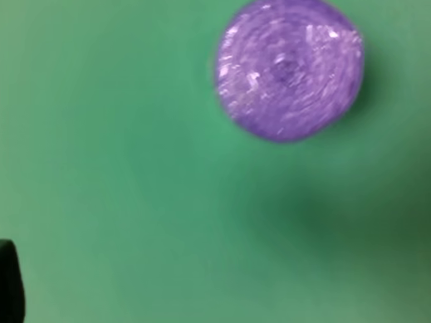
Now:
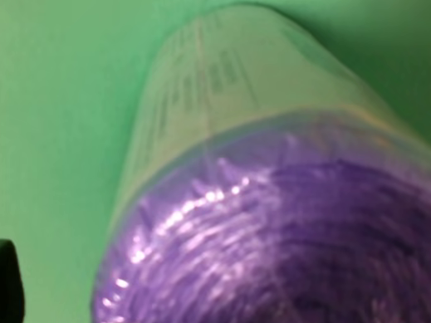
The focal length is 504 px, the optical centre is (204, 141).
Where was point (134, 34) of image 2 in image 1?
[205, 22]
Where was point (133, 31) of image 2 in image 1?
[204, 21]
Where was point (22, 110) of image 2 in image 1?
[137, 61]
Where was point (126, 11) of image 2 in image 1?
[202, 9]
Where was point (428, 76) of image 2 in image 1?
[366, 60]
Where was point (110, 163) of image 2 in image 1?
[181, 98]
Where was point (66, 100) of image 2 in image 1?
[162, 57]
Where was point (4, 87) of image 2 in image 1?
[130, 46]
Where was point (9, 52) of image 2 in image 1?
[136, 27]
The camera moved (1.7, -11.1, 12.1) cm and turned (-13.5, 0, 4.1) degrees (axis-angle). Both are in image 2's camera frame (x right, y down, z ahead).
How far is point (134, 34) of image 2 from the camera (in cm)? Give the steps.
In image 1: (205, 22)
Lens distortion: small
With the camera's turn undone = (205, 22) rotated by (13.5, 0, -4.1) degrees = (191, -113)
Shift in y = -113 - 34 = -147 px
Pixels from centre = -113 - 141 = -254 px
Depth = (focal length * move down - pixels from centre * move ahead) / shift = (504 * (-11.1) - (-254) * 12.1) / (-147) = (-5594.4 - (-3073.4)) / (-147) = -2521 / (-147) = 17.1 cm
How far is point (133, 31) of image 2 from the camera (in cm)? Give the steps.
In image 1: (204, 21)
Lens distortion: small
With the camera's turn undone = (204, 21) rotated by (13.5, 0, -4.1) degrees = (190, -114)
Shift in y = -114 - 31 = -145 px
Pixels from centre = -114 - 141 = -255 px
Depth = (focal length * move down - pixels from centre * move ahead) / shift = (504 * (-11.1) - (-255) * 12.1) / (-145) = (-5594.4 - (-3085.5)) / (-145) = -2508.9 / (-145) = 17.3 cm
